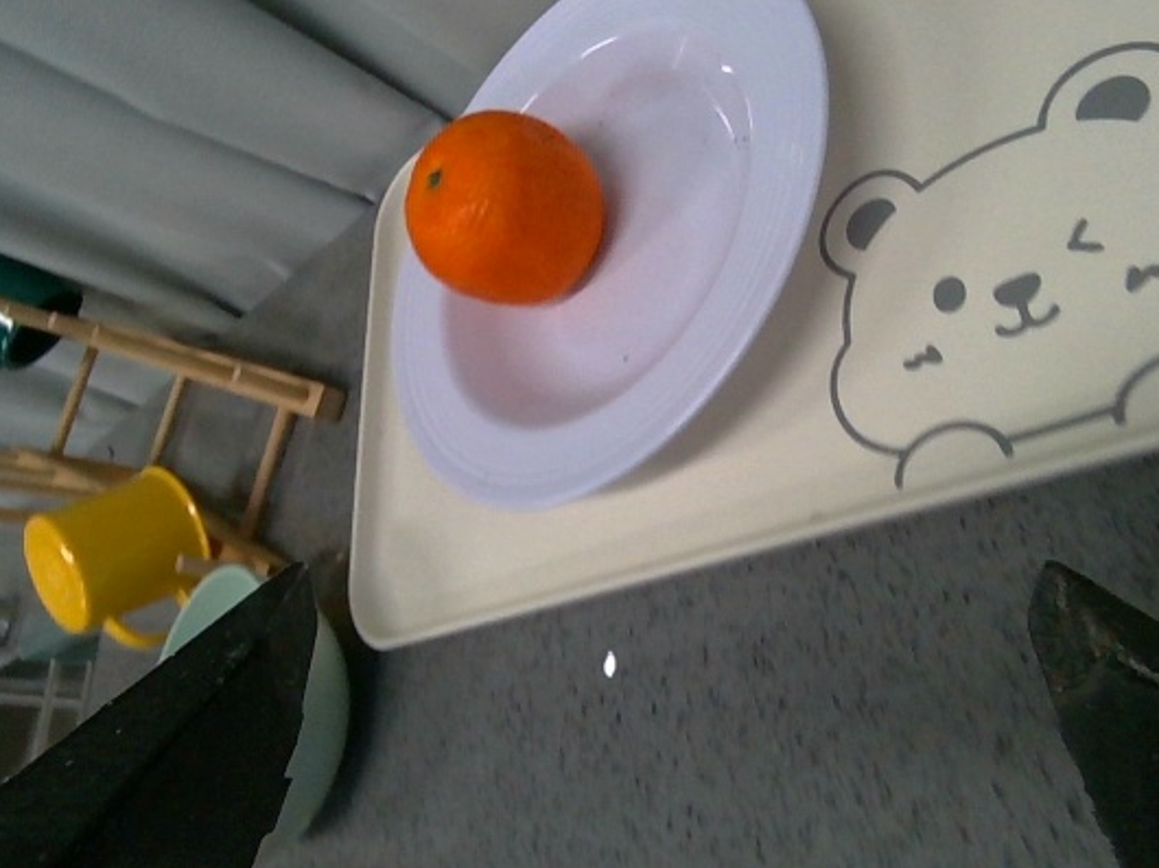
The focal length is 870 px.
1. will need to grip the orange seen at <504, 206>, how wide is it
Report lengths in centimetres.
7.8
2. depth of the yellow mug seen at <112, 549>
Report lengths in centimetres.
46.8
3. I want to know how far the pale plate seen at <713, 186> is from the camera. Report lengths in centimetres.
32.0
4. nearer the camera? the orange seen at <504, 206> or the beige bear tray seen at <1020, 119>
beige bear tray
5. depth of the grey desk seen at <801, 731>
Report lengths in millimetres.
237
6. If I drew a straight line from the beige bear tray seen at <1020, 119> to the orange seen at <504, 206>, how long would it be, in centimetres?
16.8
